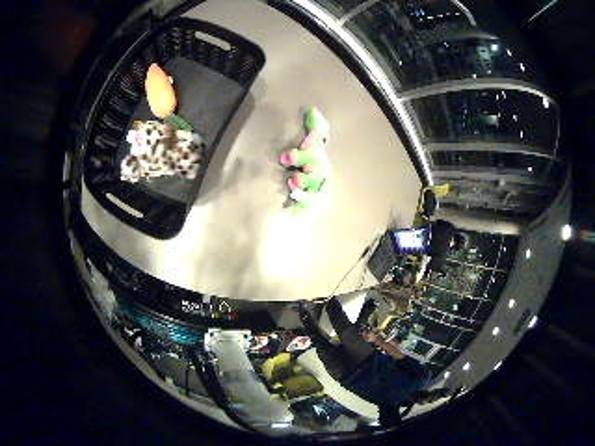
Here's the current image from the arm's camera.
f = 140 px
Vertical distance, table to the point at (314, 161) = 6.6 centimeters.
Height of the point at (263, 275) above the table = 0.0 centimeters.
